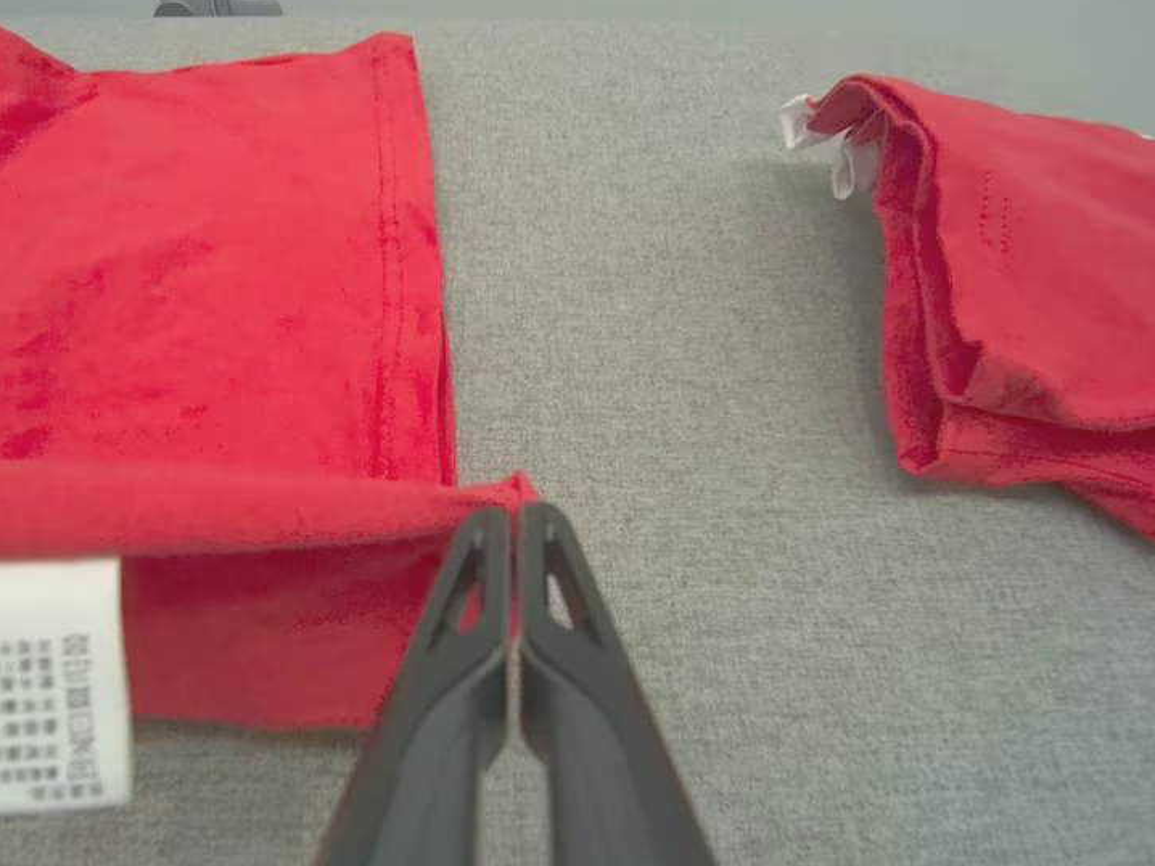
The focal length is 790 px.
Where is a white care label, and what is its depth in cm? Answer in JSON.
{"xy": [12, 683], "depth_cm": 9.3}
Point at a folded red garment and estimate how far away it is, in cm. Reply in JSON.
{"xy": [1130, 324], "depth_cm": 18.4}
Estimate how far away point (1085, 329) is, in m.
0.181
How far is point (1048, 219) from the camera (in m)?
0.187
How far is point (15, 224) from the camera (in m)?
0.239
